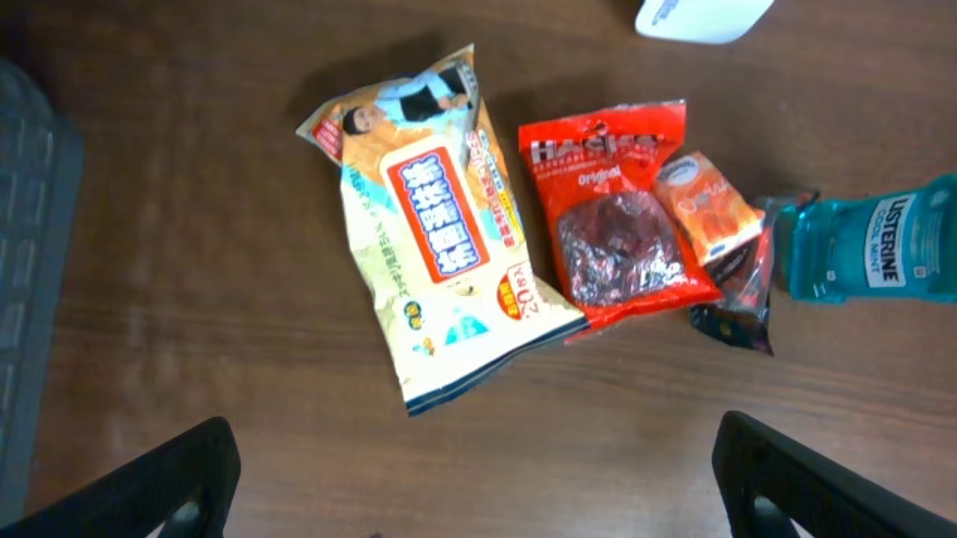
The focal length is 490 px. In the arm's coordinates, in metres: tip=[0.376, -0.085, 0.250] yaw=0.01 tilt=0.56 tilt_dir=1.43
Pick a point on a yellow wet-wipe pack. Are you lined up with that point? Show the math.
Yellow wet-wipe pack: at (467, 308)
Where the gripper would land: (444, 352)
Error right in the image: about 0.015 m
Error up in the image: about 0.030 m
Image right, in the arm's axes = (cos(yaw), sin(yaw)) = (cos(0.01), sin(0.01)) = (1.000, 0.010)
Image up, in the arm's axes = (-sin(yaw), cos(yaw)) = (-0.010, 1.000)
Move = error right * image right + error up * image up = 0.015 * (1.000, 0.010) + 0.030 * (-0.010, 1.000) = (0.015, 0.030) m
Goal = tip + move = (0.376, -0.085) + (0.015, 0.030) = (0.391, -0.055) m
Length of the move = sqrt(0.015^2 + 0.030^2) = 0.034 m
Lined up (within 0.02 m)? 0.034 >= 0.02, so no
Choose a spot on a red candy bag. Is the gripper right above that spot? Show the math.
Red candy bag: at (595, 154)
Where the gripper would land: (444, 352)
Error right in the image: about 0.102 m
Error up in the image: about 0.136 m
Image right, in the arm's axes = (cos(yaw), sin(yaw)) = (cos(0.01), sin(0.01)) = (1.000, 0.010)
Image up, in the arm's axes = (-sin(yaw), cos(yaw)) = (-0.010, 1.000)
Move = error right * image right + error up * image up = 0.102 * (1.000, 0.010) + 0.136 * (-0.010, 1.000) = (0.101, 0.137) m
Goal = tip + move = (0.376, -0.085) + (0.101, 0.137) = (0.477, 0.052) m
Length of the move = sqrt(0.101^2 + 0.137^2) = 0.170 m
Lined up (within 0.02 m)? 0.170 >= 0.02, so no
